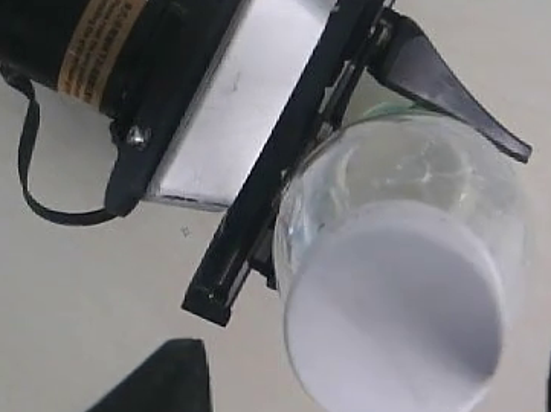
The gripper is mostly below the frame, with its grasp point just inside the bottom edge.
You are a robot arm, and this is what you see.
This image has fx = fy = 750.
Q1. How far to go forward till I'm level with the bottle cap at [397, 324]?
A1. approximately 0.019 m

